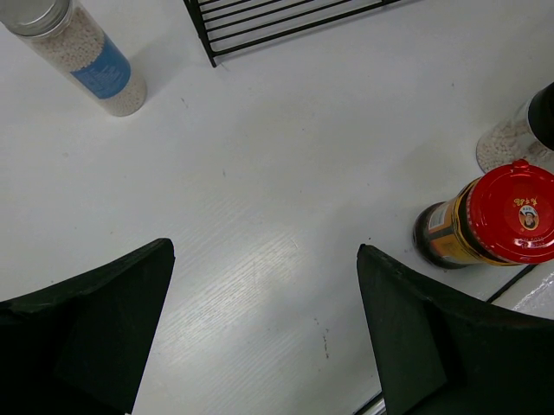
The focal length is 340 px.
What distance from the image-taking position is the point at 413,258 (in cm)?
34.3

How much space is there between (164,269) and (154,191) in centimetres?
25.7

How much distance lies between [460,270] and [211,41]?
0.379 m

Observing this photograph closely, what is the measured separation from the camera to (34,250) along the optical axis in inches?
14.76

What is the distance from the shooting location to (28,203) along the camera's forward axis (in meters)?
0.387

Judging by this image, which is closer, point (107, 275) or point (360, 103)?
point (107, 275)

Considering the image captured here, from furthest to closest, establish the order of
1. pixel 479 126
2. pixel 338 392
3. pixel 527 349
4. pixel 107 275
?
pixel 479 126 → pixel 338 392 → pixel 107 275 → pixel 527 349

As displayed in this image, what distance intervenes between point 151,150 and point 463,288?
0.364 meters

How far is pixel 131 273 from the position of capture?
0.109m

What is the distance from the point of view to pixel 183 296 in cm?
35.2

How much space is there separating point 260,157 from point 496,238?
0.782 ft

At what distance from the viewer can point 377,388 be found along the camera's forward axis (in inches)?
12.68

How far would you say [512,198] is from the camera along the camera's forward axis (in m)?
0.217

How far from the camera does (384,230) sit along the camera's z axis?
1.151ft

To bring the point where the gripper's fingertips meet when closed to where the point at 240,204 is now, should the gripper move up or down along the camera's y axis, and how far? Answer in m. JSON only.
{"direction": "up", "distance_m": 0.023}

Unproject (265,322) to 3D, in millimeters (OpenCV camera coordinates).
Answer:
(-12, 113, 341)

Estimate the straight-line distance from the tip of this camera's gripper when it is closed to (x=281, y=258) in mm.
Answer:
206

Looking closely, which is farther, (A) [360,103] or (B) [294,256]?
(A) [360,103]

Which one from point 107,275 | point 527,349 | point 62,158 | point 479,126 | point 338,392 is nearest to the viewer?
point 527,349

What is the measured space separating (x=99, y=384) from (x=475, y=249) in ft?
0.761

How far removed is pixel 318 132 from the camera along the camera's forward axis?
0.377 metres

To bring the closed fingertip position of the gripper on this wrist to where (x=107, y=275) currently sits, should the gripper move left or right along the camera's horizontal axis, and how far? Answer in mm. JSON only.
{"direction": "left", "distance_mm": 44}

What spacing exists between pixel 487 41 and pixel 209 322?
0.438 metres

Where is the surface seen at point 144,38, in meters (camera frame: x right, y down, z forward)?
(-0.165, -0.215, 0.419)

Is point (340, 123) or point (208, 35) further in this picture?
point (208, 35)

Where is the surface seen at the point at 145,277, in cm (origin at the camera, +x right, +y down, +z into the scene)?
(-4.7, 2.4, 12.1)

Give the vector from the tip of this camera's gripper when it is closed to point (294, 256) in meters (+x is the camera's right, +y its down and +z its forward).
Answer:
(0.024, 0.031, 0.203)
